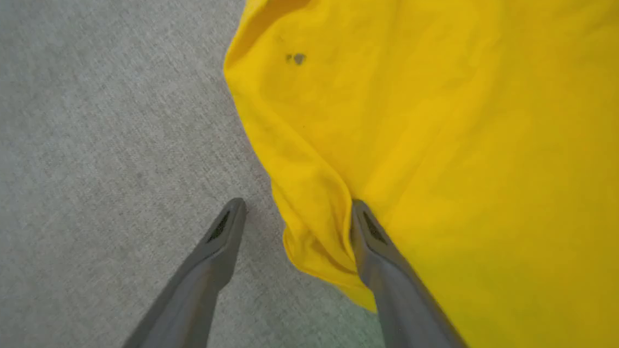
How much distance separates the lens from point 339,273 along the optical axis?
0.307 feet

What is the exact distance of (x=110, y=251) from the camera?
0.10 m

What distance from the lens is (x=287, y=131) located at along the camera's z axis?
9.4 cm

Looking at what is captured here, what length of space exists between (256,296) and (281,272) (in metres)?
0.01

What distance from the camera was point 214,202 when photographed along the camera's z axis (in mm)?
104

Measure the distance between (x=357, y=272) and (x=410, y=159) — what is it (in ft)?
0.14

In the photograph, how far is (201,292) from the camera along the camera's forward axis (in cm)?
6.9

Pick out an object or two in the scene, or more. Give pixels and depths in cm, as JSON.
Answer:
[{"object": "yellow cloth", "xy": [466, 140], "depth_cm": 9.9}]

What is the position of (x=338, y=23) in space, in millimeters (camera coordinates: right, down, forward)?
(10, -55, 99)

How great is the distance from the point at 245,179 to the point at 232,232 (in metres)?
0.02

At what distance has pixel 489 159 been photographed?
0.10 meters

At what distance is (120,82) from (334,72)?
0.09 metres

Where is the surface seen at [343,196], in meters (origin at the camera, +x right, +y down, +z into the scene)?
(0.012, 0.008, 0.096)

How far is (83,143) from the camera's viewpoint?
0.11 metres

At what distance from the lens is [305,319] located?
99 mm
